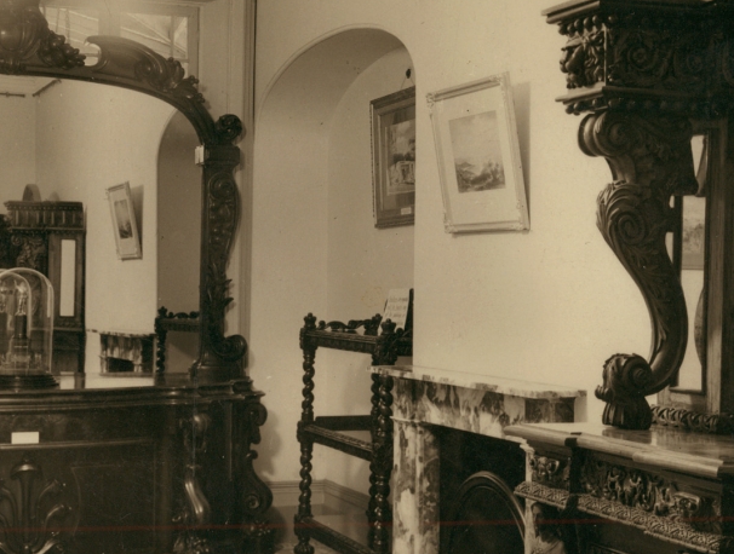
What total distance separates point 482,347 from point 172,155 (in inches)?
154

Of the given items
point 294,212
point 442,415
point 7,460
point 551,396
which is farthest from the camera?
point 294,212

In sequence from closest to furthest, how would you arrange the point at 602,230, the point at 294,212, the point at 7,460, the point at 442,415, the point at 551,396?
the point at 602,230
the point at 551,396
the point at 442,415
the point at 7,460
the point at 294,212

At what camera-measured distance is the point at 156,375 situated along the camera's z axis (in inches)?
291

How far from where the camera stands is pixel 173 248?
27.7 feet

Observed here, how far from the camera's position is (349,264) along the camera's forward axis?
7.44 meters

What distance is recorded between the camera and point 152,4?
743 centimetres

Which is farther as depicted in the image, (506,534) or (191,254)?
(191,254)

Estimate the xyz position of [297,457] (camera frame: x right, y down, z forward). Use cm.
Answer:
(-41, 107, 761)

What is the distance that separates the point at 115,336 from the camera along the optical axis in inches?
339

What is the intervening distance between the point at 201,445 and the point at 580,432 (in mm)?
3948

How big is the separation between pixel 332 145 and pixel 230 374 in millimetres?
1480

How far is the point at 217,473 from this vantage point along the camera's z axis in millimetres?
6993

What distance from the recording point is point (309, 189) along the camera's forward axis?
7644 millimetres

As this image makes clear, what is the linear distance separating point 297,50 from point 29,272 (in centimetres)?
188

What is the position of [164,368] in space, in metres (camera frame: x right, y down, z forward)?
(-1.23, 0.56, 7.86)

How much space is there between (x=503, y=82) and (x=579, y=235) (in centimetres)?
74

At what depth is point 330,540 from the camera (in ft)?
20.4

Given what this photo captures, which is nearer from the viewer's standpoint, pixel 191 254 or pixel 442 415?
pixel 442 415

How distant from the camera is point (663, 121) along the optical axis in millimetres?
3253

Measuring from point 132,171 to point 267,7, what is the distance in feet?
5.85

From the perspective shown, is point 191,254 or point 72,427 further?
point 191,254

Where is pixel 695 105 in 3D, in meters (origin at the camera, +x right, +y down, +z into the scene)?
(0.82, -0.43, 3.24)
